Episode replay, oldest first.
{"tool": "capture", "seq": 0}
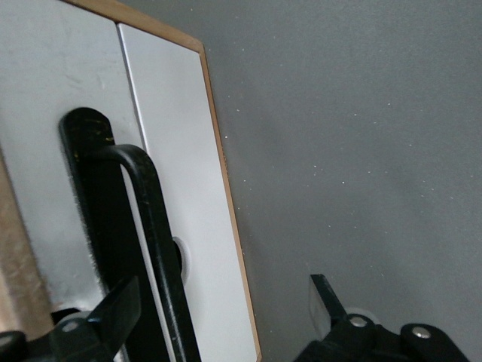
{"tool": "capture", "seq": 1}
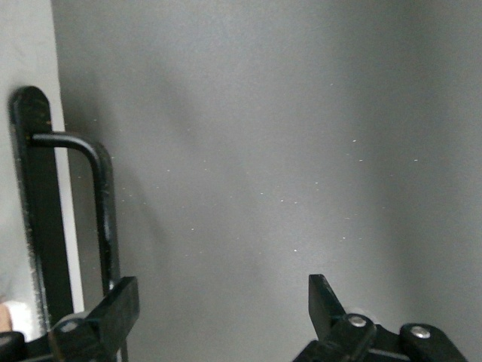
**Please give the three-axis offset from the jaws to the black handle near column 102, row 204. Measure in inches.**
Estimate: 2.5 in left, 2.1 in up and 0.3 in back.

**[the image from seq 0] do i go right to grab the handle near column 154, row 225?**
no

